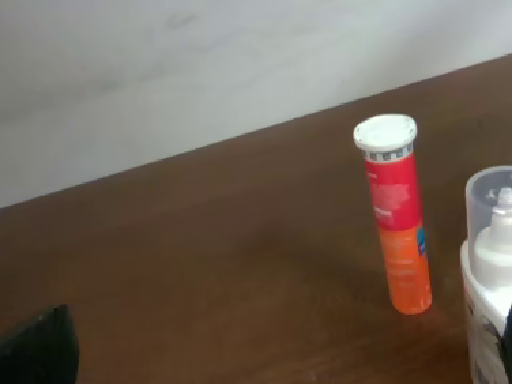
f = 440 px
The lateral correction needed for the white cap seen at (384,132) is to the right.
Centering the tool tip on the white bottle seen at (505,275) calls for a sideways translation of eighty-seven millimetres right.
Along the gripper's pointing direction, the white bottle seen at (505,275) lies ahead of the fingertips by seventy-two millimetres.
